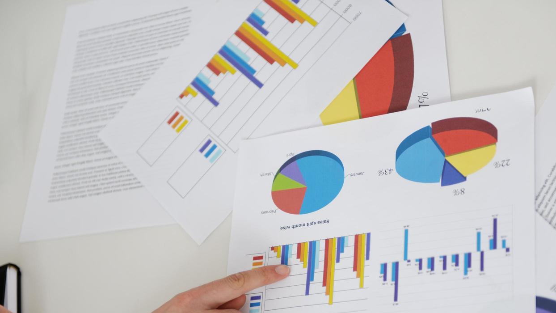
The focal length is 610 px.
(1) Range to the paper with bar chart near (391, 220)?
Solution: 58.0 centimetres
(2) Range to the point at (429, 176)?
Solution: 58.3 centimetres
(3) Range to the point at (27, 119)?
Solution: 78.6 centimetres
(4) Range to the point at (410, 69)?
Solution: 63.5 centimetres
